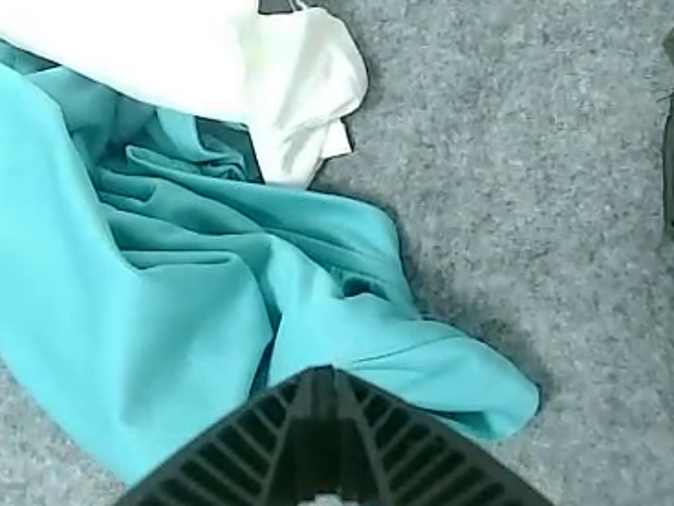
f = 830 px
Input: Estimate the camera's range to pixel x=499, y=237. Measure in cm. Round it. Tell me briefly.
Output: Looks like 28 cm.
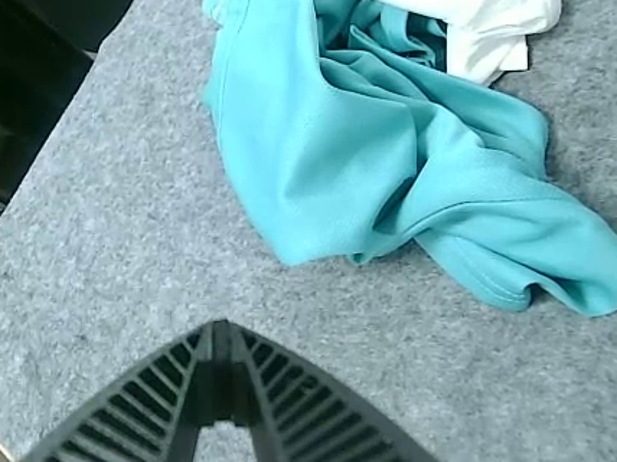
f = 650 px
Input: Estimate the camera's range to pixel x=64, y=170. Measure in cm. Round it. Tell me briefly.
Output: Looks like 44 cm.
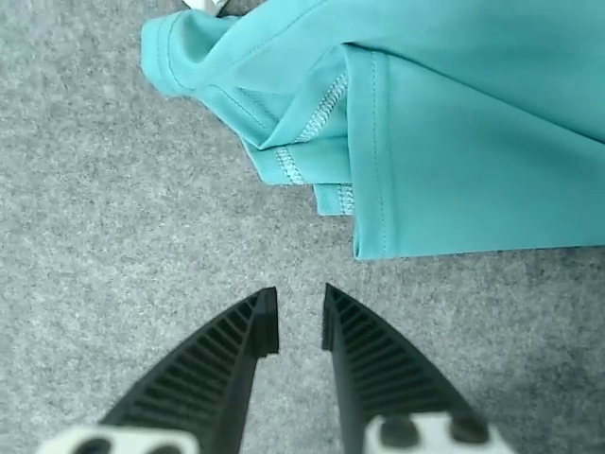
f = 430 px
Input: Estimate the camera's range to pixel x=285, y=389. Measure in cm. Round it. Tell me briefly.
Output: Looks like 23 cm.
